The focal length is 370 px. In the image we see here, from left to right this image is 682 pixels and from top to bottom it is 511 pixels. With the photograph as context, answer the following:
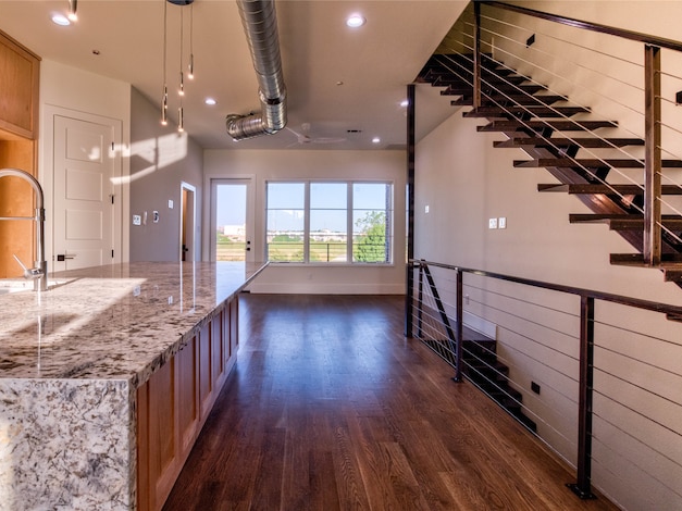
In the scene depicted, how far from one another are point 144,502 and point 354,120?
5405mm

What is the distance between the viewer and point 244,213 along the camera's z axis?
7.65 metres

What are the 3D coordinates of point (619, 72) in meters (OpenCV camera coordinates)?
(2.00, -1.32, 2.63)

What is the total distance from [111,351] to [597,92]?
3.33 m

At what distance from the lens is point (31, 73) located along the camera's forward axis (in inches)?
150

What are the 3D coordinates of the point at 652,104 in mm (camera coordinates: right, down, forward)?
(1369, -663, 1606)

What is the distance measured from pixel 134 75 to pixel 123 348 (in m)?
4.54

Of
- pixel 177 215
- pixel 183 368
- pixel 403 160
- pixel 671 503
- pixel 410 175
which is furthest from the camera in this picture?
pixel 403 160

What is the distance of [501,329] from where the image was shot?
420 centimetres

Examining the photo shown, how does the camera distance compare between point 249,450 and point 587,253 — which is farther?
point 587,253

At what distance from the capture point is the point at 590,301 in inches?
68.8

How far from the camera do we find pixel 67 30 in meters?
3.37

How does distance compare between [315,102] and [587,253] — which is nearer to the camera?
[587,253]

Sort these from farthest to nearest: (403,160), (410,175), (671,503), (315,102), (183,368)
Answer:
(403,160) > (315,102) > (410,175) > (671,503) > (183,368)

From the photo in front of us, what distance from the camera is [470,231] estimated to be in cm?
500

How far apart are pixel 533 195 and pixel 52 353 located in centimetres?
391

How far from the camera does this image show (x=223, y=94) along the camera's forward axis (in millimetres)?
4682

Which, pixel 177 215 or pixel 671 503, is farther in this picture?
pixel 177 215

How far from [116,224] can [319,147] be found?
4082 millimetres

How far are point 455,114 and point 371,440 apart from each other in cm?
473

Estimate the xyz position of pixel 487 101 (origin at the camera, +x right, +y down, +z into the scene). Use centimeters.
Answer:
(134, -141, 334)

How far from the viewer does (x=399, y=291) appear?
25.0 ft

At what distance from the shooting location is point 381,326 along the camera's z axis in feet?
15.7
